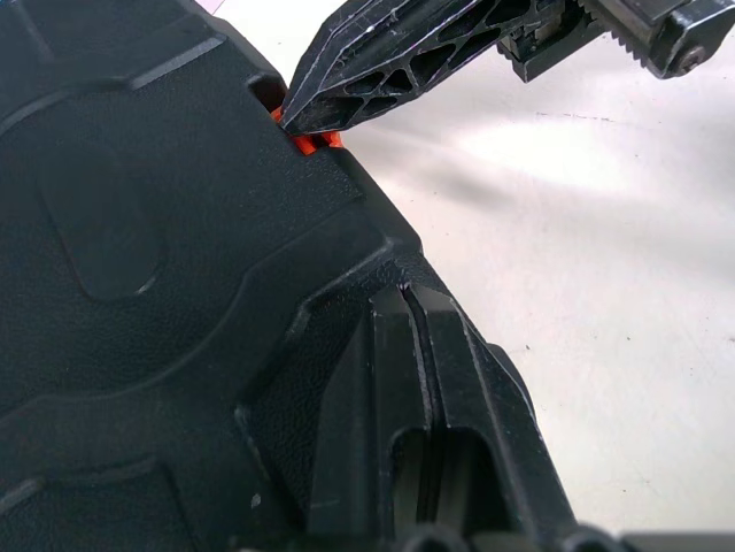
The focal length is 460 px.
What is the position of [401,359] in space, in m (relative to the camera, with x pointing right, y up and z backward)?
(0.005, -0.012, -0.068)

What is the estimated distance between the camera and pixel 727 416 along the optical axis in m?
0.13

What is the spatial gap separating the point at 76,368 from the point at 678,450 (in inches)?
6.38

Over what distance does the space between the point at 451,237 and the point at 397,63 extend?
0.07 meters

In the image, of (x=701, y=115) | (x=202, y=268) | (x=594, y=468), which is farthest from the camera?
(x=701, y=115)

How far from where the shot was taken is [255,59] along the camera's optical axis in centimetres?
13.8

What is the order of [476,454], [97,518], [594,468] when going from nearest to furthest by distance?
1. [476,454]
2. [97,518]
3. [594,468]

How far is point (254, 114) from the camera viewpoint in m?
0.13

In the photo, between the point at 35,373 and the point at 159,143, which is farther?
the point at 159,143

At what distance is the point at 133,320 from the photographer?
0.345ft

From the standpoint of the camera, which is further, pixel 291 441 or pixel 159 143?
pixel 159 143

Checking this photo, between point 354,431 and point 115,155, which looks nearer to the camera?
point 354,431

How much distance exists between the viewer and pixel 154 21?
0.15m

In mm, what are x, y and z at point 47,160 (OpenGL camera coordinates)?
(-92, 34, -131)

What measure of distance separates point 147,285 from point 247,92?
6.2cm

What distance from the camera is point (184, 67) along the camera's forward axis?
138 mm

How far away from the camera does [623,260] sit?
15.7 centimetres

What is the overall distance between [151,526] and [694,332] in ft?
0.53

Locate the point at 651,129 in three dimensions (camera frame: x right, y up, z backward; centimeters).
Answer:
(11.4, 6.0, -17.8)

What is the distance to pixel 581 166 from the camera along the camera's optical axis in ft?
0.57

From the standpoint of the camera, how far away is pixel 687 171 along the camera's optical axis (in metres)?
0.17

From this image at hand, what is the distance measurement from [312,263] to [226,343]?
26 millimetres
